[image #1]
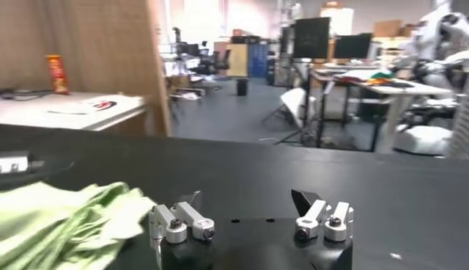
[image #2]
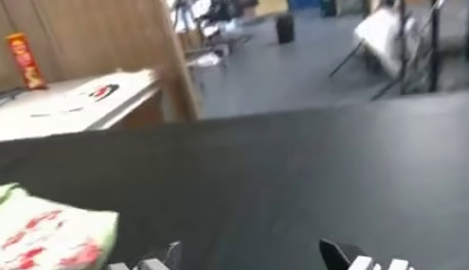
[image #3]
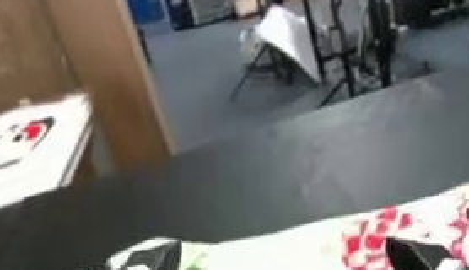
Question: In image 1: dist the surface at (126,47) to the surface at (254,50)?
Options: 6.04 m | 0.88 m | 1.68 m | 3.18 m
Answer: 6.04 m

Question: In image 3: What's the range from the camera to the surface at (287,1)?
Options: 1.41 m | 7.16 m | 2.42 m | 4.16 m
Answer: 4.16 m

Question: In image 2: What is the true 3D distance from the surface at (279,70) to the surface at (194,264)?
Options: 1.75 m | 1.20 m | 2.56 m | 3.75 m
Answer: 3.75 m

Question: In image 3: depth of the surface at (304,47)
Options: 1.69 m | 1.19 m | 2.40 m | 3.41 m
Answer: 3.41 m

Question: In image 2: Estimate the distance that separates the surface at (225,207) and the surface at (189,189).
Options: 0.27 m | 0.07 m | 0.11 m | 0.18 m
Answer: 0.07 m

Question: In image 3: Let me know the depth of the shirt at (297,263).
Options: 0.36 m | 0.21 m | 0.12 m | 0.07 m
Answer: 0.36 m

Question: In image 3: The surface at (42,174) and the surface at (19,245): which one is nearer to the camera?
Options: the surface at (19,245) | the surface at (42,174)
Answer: the surface at (19,245)

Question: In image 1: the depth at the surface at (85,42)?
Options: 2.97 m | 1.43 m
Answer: 1.43 m

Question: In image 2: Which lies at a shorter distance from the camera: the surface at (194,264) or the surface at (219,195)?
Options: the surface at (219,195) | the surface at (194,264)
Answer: the surface at (194,264)

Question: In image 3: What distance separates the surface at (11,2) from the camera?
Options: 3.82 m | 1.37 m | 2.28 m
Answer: 1.37 m

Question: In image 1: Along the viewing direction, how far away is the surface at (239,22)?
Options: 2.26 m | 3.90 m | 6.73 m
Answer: 6.73 m

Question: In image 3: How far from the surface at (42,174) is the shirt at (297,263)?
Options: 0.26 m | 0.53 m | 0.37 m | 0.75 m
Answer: 0.53 m

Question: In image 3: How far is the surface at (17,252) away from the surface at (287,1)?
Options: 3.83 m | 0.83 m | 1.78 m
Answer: 3.83 m

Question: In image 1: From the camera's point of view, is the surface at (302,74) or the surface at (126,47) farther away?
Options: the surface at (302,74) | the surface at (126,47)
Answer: the surface at (302,74)

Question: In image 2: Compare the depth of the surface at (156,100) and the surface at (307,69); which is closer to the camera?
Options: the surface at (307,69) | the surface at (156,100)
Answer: the surface at (156,100)

